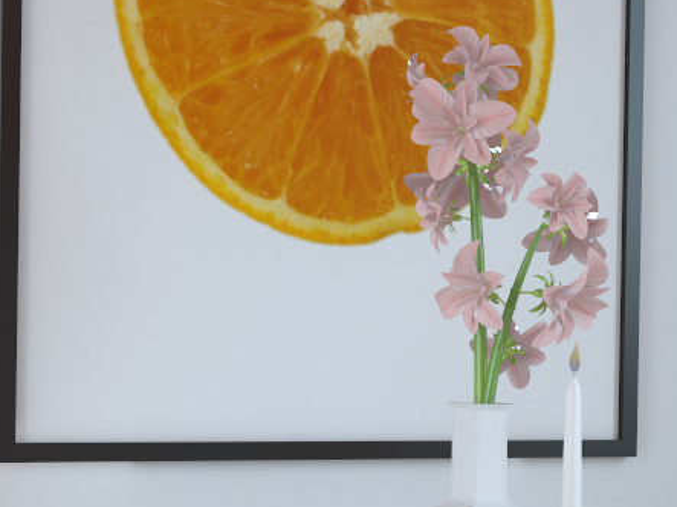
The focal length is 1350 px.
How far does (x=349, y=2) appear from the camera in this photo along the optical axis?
1.60 metres

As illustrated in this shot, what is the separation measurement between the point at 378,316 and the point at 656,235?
0.40 meters

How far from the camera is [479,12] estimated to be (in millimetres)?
1672

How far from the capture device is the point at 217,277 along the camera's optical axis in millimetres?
1515

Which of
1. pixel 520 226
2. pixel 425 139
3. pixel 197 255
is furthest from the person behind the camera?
pixel 520 226

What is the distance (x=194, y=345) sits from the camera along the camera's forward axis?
4.92ft

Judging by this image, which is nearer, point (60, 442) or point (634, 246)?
point (60, 442)

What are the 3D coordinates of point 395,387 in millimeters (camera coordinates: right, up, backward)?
(66, -157, -1595)

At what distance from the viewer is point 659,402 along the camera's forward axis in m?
1.76

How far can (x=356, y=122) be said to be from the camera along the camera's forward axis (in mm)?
1597

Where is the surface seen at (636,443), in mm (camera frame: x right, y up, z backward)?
(368, -238, -1718)

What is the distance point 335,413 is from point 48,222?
40 cm

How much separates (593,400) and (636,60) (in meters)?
0.43

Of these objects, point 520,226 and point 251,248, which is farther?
point 520,226

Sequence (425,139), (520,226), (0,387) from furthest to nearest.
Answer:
(520,226), (0,387), (425,139)

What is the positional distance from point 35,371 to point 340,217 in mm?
397

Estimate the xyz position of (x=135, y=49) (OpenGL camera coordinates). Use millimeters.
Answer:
(-223, 223, -1493)

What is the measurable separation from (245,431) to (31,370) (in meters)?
0.25

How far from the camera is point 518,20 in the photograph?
1.69 metres

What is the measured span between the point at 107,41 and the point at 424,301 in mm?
474

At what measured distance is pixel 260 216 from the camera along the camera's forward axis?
1.54m

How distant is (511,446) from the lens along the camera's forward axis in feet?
5.40

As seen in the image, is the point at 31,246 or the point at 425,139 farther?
the point at 31,246
